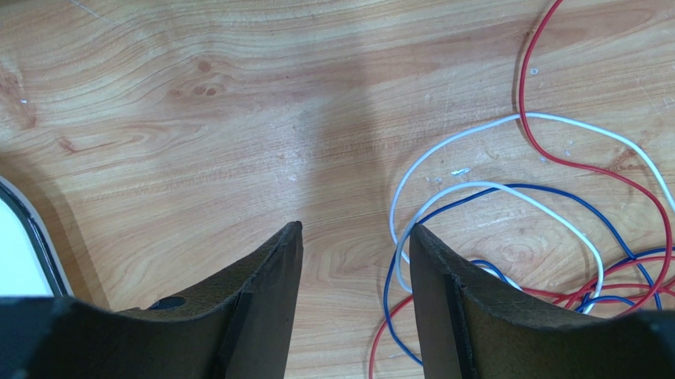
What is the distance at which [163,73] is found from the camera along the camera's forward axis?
173mm

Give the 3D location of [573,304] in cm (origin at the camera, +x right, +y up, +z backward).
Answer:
(11.9, -5.8, -18.4)

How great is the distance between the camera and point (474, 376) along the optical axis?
66mm

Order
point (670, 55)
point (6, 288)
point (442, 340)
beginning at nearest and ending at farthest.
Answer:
1. point (442, 340)
2. point (670, 55)
3. point (6, 288)

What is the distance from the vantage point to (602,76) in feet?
0.518

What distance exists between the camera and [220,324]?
0.205 feet

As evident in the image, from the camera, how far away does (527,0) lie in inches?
6.04

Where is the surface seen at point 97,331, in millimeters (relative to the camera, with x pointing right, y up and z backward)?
(-24, -14, -39)

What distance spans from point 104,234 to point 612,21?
25.5 centimetres

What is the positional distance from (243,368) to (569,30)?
175 mm

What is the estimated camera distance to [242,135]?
17.7 cm

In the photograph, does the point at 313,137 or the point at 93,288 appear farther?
the point at 93,288

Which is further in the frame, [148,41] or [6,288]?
[6,288]

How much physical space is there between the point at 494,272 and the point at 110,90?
20.1 centimetres

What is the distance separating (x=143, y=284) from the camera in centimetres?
20.1

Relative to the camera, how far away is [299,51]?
6.54 inches

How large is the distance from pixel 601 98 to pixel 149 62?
202 millimetres

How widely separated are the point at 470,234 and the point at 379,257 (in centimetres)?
4.5

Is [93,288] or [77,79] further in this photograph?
[93,288]

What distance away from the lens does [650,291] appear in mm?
177

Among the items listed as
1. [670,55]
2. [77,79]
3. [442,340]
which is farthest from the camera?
[77,79]

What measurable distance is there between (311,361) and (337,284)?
1.90 inches

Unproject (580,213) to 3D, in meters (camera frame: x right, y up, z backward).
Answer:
(0.116, -0.011, -0.173)
